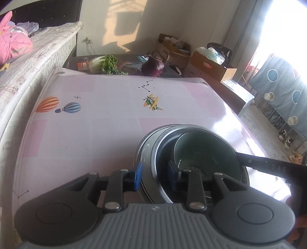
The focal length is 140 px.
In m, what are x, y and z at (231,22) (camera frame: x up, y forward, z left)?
(1.207, 1.071, -0.851)

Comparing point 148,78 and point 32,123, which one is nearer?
point 32,123

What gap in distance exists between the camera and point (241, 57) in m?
1.184

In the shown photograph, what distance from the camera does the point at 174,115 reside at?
0.365 meters

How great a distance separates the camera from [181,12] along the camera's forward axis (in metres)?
1.401

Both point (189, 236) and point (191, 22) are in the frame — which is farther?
point (191, 22)

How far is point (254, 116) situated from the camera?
69.87 inches

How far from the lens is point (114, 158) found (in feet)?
0.770

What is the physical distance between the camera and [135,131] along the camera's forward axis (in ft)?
0.952

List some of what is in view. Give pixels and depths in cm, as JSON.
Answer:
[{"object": "stacked bowls", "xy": [207, 153], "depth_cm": 21.8}, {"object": "desk", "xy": [92, 122], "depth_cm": 27.7}]

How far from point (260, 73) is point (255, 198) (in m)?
2.810

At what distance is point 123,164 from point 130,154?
0.025m

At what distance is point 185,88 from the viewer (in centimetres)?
50.2

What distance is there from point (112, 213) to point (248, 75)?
3096 millimetres

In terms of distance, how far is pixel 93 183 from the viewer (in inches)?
3.08

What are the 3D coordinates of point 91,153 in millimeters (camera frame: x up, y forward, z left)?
(-40, 229, 109)

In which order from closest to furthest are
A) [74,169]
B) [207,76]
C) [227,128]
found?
[74,169] < [227,128] < [207,76]

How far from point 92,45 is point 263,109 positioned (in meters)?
2.907
